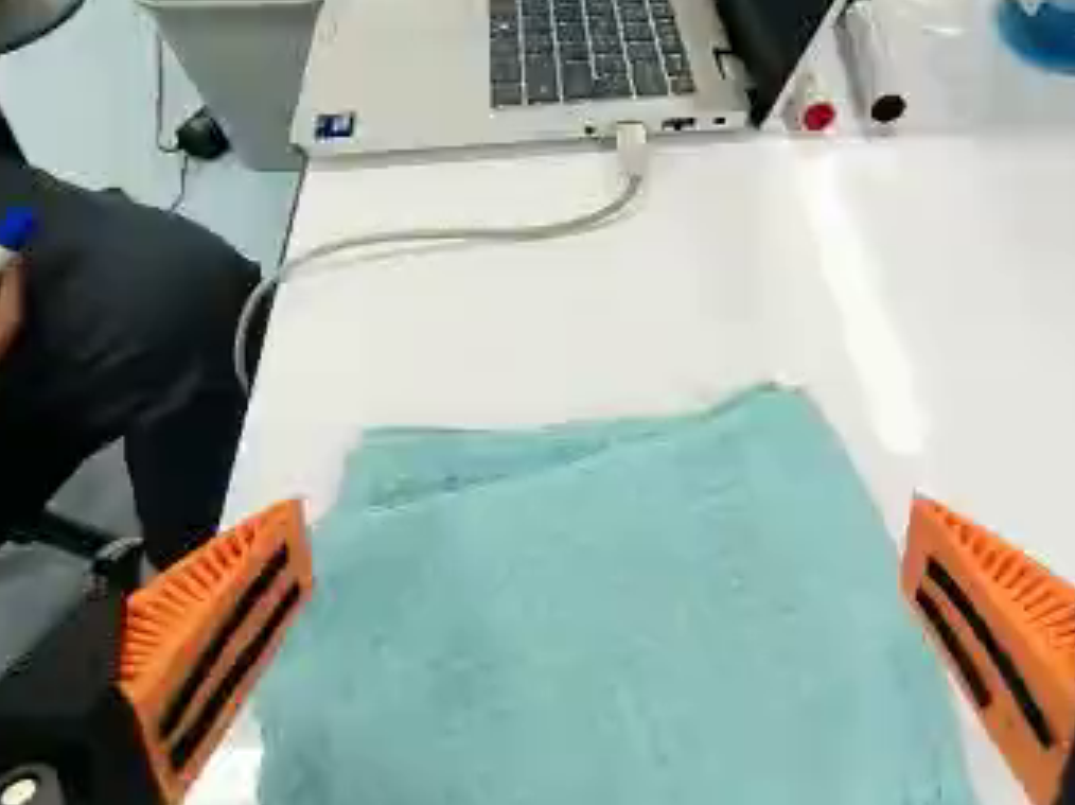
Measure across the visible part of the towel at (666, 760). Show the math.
Real span ≈ 18.3 cm
Opposite edges: (263, 803), (959, 729)
Apparent span = sqrt((959 - 263)^2 + (803 - 729)^2) = 700 px
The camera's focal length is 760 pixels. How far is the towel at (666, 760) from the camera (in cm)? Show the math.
Distance = focal length * real span / apparent span = 760 * 18.3 / 700 = 19.9 cm
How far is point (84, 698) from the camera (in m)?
0.11
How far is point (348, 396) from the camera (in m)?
0.28
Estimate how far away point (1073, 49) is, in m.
0.40
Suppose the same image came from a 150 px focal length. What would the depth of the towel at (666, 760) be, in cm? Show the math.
Distance = focal length * real span / apparent span = 150 * 18.3 / 700 = 3.9 cm
